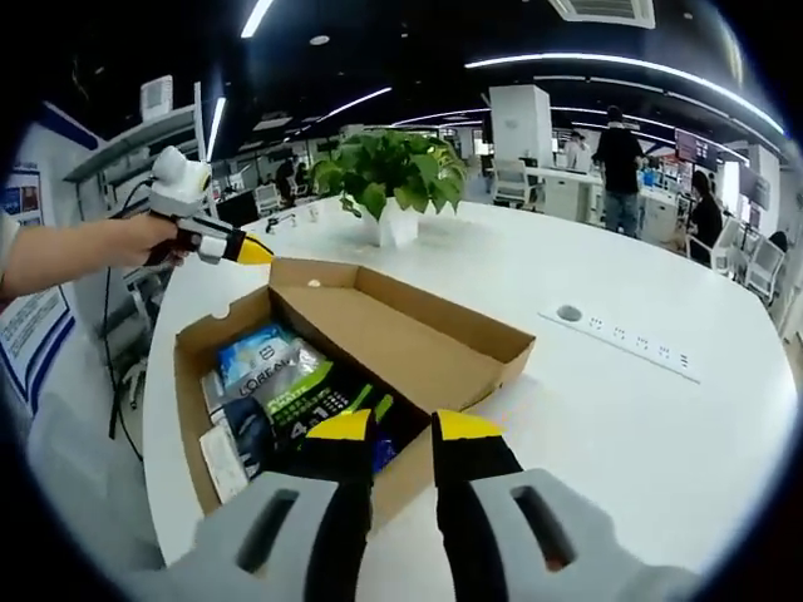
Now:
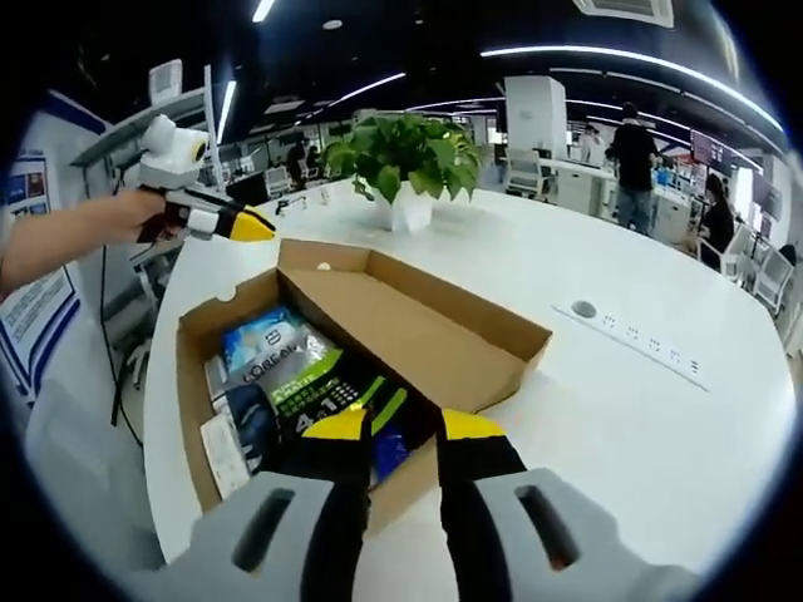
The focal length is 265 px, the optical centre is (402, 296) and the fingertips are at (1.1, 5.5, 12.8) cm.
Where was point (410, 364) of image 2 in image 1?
[397, 373]
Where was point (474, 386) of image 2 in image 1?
[456, 391]
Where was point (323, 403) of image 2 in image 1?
[315, 411]
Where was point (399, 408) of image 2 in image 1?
[386, 412]
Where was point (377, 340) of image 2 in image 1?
[365, 351]
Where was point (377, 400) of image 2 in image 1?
[366, 406]
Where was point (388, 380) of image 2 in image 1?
[375, 388]
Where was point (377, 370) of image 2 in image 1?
[365, 379]
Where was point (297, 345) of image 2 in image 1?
[290, 359]
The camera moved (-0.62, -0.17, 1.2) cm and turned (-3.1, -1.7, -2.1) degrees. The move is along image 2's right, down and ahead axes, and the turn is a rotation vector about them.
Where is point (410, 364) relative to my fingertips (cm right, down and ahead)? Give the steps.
Same point in image 1: (397, 373)
Lens distortion: small
With the camera's turn undone = (397, 373) rotated by (3.1, 1.7, 2.1) degrees = (402, 358)
Shift in x = 402 - 410 = -8 px, too small to triangulate
Estimated depth: about 18.1 cm
Right of the camera = (x - centre x) * depth / focal length = (410 - 402) * 18.1 / 265 = 0.5 cm
Down from the camera = (y - centre y) * depth / focal length = (364 - 296) * 18.1 / 265 = 4.6 cm
Offset = (right, down, depth) - fingertips = (0.5, 4.6, 18.1) - (1.1, 5.5, 12.8) = (-0.6, -0.9, 5.3) cm
Between the fingers? no
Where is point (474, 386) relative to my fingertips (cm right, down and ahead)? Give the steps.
Same point in image 1: (456, 391)
Lens distortion: too large to triangulate
Estimated depth: about 17.0 cm
Right of the camera: about 5.0 cm
Down from the camera: about 6.2 cm
Offset = (right, down, depth) - fingertips = (5.0, 6.2, 17.0) - (1.1, 5.5, 12.8) = (3.9, 0.7, 4.2) cm
Between the fingers? no
